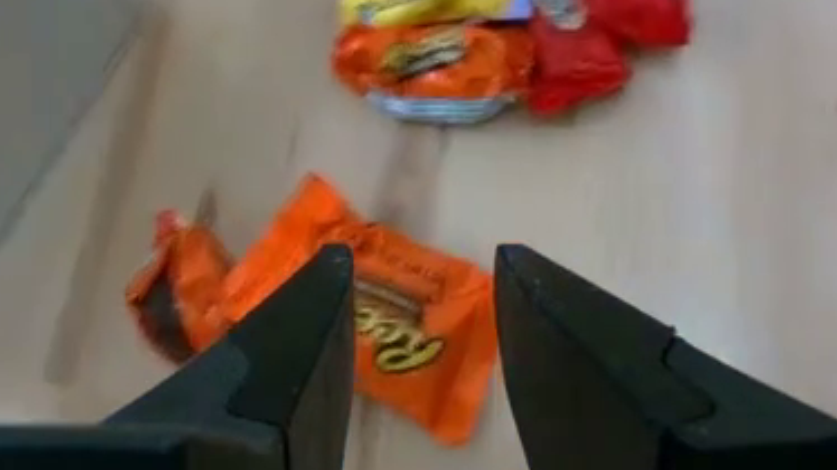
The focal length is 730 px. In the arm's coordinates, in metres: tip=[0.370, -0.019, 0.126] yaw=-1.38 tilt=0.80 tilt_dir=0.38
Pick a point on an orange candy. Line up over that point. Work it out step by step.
Orange candy: at (388, 325)
Going straight down, the gripper lands at: (473, 378)
Gap right in the picture: about -0.024 m
Gap up in the picture: about 0.015 m
Picture right, in the arm's axes = (cos(yaw), sin(yaw)) = (cos(-1.38), sin(-1.38)) = (0.190, -0.982)
Picture up, in the arm's axes = (-sin(yaw), cos(yaw)) = (0.982, 0.190)
Move = gap right * picture right + gap up * picture up = -0.024 * (0.190, -0.982) + 0.015 * (0.982, 0.190) = (0.010, 0.026) m
New position = tip + move = (0.370, -0.019) + (0.010, 0.026) = (0.380, 0.007) m
Distance to move = sqrt(0.010^2 + 0.026^2) = 0.028 m
Already lined up (within 0.02 m)? 0.028 >= 0.02, so no
